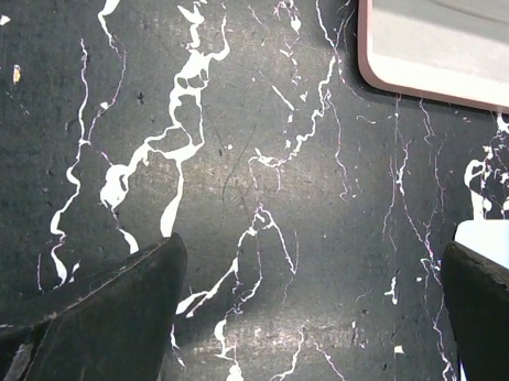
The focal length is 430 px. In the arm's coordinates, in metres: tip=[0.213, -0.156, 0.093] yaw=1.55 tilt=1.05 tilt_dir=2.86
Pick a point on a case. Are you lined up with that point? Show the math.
Case: pixel (462, 4)
Spot straight below the gripper: (248, 249)
Offset right in the picture: about 0.134 m
Offset up in the picture: about 0.159 m
Picture right, in the arm's axes = (cos(yaw), sin(yaw)) = (cos(1.55), sin(1.55)) = (0.021, 1.000)
Picture up, in the arm's axes = (-sin(yaw), cos(yaw)) = (-1.000, 0.021)
Move = offset right * picture right + offset up * picture up = 0.134 * (0.021, 1.000) + 0.159 * (-1.000, 0.021) = (-0.156, 0.137) m
New position = tip + move = (0.213, -0.156) + (-0.156, 0.137) = (0.057, -0.019) m
Length of the move = sqrt((-0.156)^2 + 0.137^2) = 0.208 m
Lined up (within 0.02 m)? 0.208 >= 0.02, so no
